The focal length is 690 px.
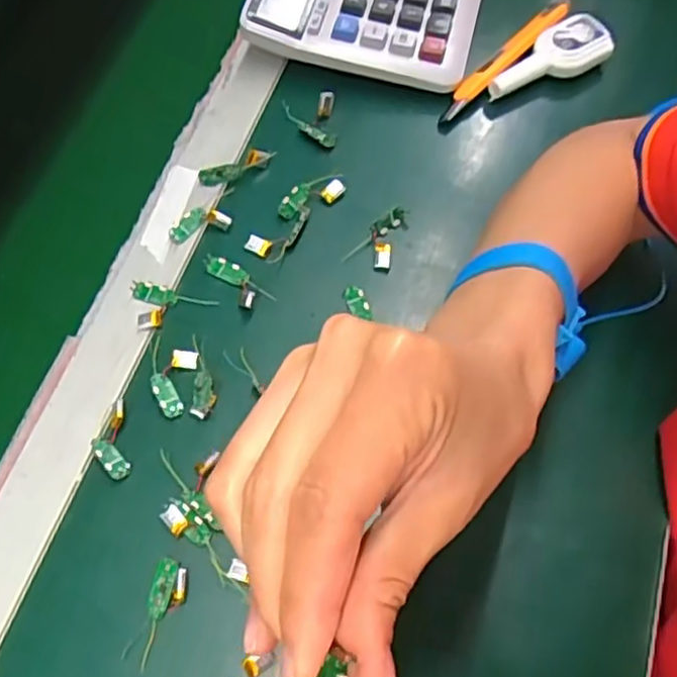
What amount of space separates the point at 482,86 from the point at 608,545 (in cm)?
30.4

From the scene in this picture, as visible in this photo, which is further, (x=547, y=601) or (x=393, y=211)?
(x=393, y=211)

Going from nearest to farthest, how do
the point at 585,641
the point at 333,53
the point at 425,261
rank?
the point at 585,641 < the point at 425,261 < the point at 333,53

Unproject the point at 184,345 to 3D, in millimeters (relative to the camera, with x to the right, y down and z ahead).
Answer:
(-92, 4, 408)

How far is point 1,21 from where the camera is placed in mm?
1185

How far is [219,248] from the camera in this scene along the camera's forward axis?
43.8 cm

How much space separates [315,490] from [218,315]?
26.4cm

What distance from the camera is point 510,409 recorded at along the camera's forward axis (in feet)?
0.694

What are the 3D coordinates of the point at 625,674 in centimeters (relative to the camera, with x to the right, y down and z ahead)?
(13.7, 16.1, 33.7)

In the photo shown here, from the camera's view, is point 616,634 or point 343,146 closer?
point 616,634

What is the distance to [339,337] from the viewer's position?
7.44 inches

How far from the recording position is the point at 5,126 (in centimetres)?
123.3

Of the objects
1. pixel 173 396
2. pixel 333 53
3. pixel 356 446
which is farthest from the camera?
pixel 333 53

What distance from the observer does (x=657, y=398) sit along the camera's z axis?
39.2 centimetres

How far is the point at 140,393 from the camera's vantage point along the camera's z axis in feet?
1.287

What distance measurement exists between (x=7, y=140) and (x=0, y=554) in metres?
1.092

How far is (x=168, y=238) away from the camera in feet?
1.455

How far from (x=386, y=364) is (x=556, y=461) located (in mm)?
227

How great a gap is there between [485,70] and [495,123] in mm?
37

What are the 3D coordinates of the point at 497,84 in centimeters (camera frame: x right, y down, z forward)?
(10.6, -17.0, 47.8)

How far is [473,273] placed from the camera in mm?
290

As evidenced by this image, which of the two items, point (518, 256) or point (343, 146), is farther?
point (343, 146)

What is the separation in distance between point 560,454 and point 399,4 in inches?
12.89
